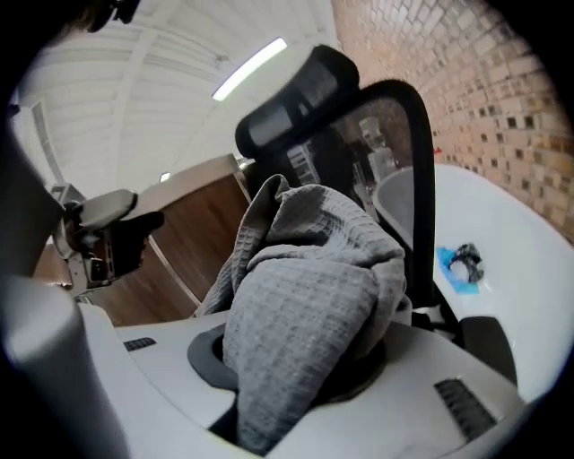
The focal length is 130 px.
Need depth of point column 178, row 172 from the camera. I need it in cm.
32.9 centimeters
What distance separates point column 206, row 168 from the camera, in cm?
38.3 centimeters
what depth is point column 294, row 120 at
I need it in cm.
27.2 centimeters
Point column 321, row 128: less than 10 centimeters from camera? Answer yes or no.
no
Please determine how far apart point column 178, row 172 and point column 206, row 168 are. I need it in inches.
3.5 inches
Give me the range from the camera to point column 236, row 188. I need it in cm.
44.9 centimeters
